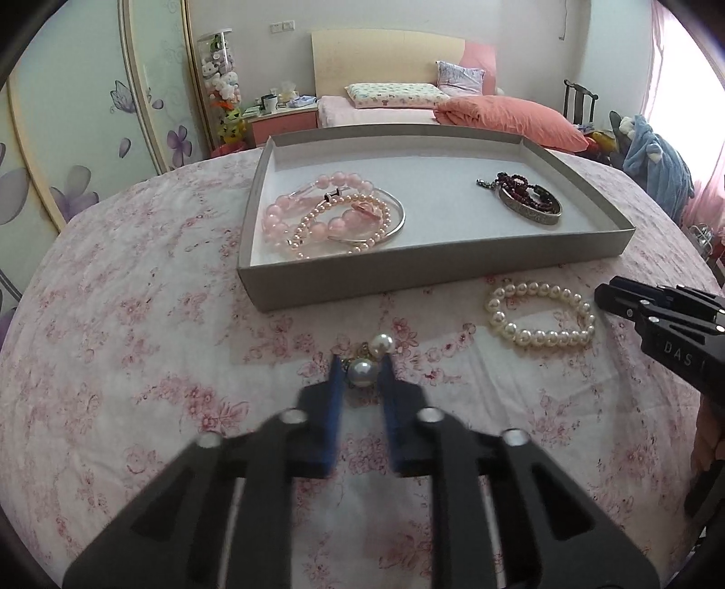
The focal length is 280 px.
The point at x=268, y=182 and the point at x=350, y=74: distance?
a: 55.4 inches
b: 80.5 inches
b

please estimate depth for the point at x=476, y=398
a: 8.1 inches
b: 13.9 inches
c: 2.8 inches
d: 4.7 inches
d

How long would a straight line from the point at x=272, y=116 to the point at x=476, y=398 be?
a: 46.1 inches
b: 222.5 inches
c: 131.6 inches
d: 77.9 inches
d

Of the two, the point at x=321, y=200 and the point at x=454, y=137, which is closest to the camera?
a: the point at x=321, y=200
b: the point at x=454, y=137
a

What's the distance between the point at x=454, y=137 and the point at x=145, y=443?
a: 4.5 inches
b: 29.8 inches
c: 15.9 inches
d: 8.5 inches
c

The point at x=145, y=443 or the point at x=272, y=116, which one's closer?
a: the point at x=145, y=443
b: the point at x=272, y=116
a

